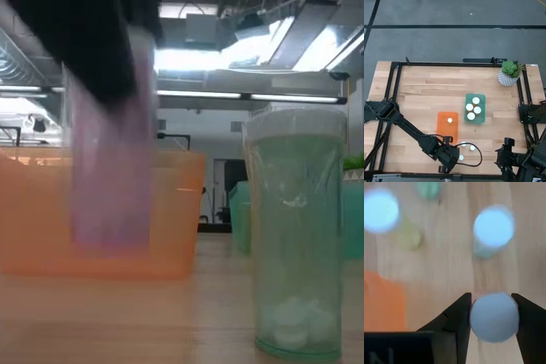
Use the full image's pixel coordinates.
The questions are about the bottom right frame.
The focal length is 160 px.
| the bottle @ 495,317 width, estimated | 26 mm |
